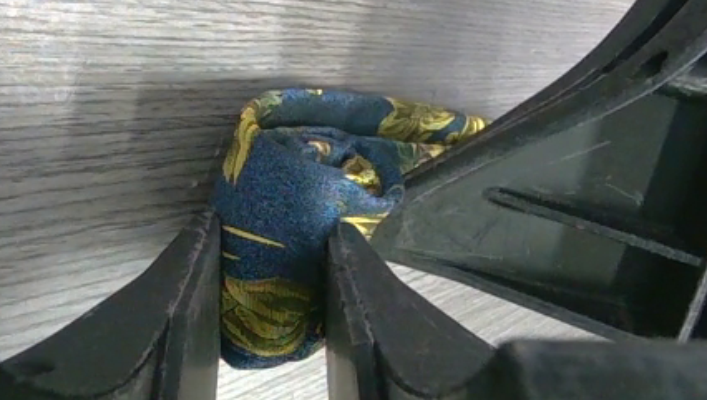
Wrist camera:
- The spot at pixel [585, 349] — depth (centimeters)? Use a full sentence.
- The spot at pixel [585, 349] lies at roughly 3.6 centimeters from the camera.
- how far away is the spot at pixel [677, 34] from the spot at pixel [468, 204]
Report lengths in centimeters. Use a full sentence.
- A straight line from the spot at pixel [468, 204] to the spot at pixel [677, 34] would be 6.0 centimeters long.
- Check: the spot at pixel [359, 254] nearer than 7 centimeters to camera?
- no
